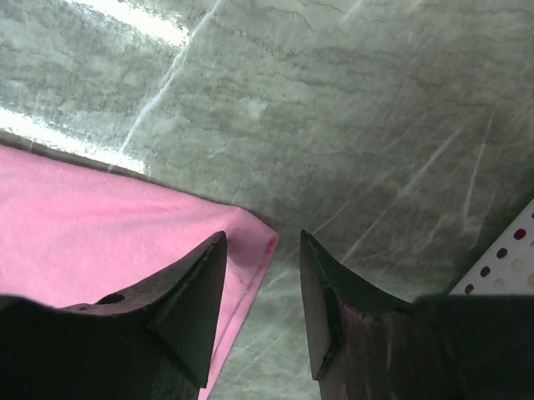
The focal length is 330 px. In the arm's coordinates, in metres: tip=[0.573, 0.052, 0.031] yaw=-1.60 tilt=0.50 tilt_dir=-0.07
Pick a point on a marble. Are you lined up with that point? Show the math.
Marble: at (365, 124)
Going straight down, the gripper lands at: (262, 229)
Error right in the picture ~ 0.045 m
Error up in the picture ~ 0.049 m
Picture right, in the arm's axes = (cos(yaw), sin(yaw)) = (cos(-1.60), sin(-1.60)) = (-0.029, -1.000)
Picture up, in the arm's axes = (-sin(yaw), cos(yaw)) = (1.000, -0.029)
Move = error right * picture right + error up * picture up = 0.045 * (-0.029, -1.000) + 0.049 * (1.000, -0.029) = (0.048, -0.046) m
Goal = tip + move = (0.573, 0.052) + (0.048, -0.046) = (0.621, 0.006) m
Distance to move = sqrt(0.048**2 + (-0.046)**2) = 0.066 m
Lined up (within 0.02 m)? 0.066 >= 0.02, so no
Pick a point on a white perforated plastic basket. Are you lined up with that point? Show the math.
White perforated plastic basket: at (503, 271)
Going straight down, the gripper lands at: (262, 229)
Error right in the picture ~ 0.102 m
Error up in the picture ~ -0.008 m
Picture right, in the arm's axes = (cos(yaw), sin(yaw)) = (cos(-1.60), sin(-1.60)) = (-0.029, -1.000)
Picture up, in the arm's axes = (-sin(yaw), cos(yaw)) = (1.000, -0.029)
Move = error right * picture right + error up * picture up = 0.102 * (-0.029, -1.000) + (-0.008) * (1.000, -0.029) = (-0.011, -0.102) m
Goal = tip + move = (0.573, 0.052) + (-0.011, -0.102) = (0.562, -0.050) m
Distance to move = sqrt((-0.011)**2 + (-0.102)**2) = 0.103 m
Lined up (within 0.02 m)? 0.103 >= 0.02, so no
